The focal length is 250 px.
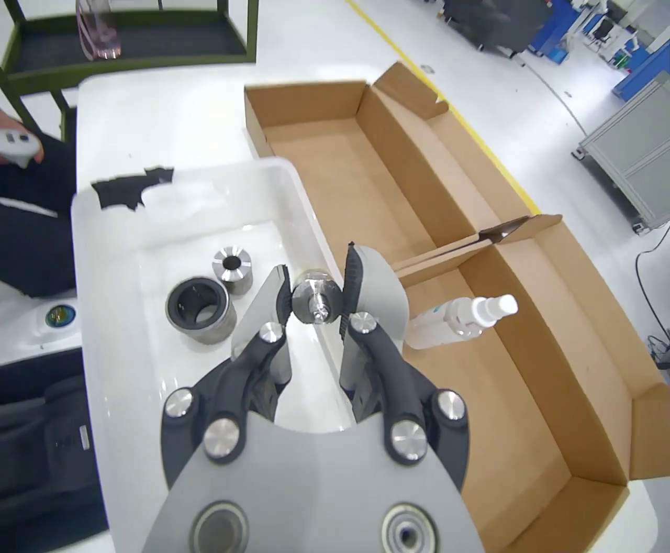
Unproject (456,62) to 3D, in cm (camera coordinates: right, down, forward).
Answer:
(119.3, -186.9, 214.9)

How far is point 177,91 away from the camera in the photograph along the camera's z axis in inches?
16.00

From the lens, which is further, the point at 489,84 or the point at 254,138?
the point at 489,84

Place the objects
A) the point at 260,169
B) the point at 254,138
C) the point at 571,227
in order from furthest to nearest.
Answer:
the point at 571,227
the point at 254,138
the point at 260,169

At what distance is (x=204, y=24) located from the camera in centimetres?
81.7

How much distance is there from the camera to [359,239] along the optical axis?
13.90 inches

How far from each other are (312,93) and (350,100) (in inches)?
3.09

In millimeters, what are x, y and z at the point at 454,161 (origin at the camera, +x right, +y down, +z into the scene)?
(258, -211, 492)

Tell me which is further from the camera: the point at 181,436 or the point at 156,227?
the point at 156,227

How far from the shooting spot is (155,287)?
0.275 metres

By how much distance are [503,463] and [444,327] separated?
0.197 meters

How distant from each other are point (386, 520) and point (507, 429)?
13.92 inches

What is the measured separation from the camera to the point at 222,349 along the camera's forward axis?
26.5 cm

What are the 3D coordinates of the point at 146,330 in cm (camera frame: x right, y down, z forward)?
(-18.8, 6.7, 25.6)

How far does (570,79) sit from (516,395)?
4.682 meters

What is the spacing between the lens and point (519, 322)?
308 mm

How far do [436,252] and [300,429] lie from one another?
24.3 cm

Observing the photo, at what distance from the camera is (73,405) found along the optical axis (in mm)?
461

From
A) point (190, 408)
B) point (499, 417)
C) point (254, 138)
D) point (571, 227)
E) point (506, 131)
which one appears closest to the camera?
point (190, 408)

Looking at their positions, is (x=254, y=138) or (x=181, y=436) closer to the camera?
(x=181, y=436)

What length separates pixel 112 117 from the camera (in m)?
0.359

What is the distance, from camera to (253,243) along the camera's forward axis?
32.3 cm

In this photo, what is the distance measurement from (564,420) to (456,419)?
1.203 ft
